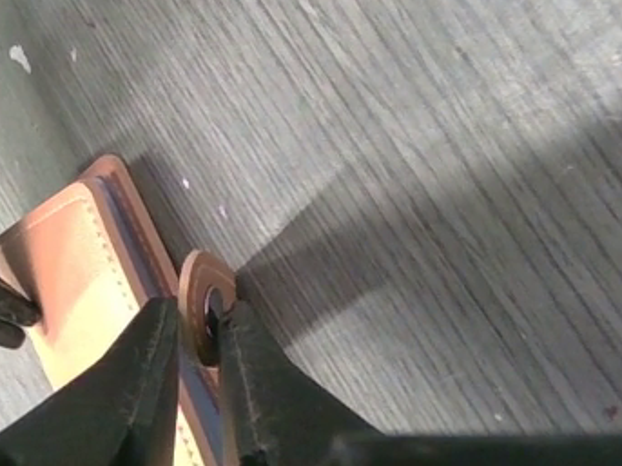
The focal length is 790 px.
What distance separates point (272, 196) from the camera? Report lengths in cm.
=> 15.8 centimetres
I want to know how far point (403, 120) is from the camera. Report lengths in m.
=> 0.130 metres
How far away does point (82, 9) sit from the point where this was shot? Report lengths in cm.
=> 17.6 centimetres
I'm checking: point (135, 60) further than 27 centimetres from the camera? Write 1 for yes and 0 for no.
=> 0
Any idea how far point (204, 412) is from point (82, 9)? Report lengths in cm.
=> 9.6 centimetres
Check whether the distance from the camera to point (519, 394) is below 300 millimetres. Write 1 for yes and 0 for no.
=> 1
